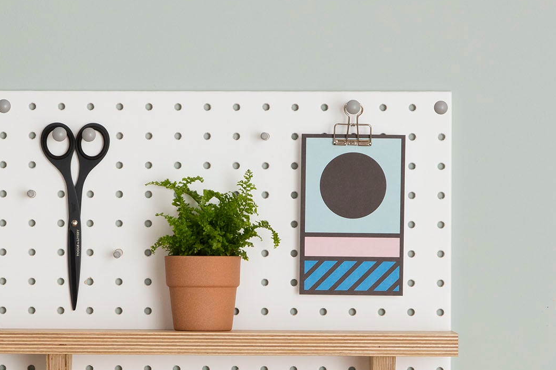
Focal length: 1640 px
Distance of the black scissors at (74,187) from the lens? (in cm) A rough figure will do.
Around 150 cm.
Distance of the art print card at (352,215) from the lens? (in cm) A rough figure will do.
Around 150 cm.
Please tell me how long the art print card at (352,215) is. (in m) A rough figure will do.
Around 0.13 m.
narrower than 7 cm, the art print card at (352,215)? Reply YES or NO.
NO.
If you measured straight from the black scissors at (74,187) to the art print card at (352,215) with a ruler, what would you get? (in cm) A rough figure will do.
Around 25 cm.
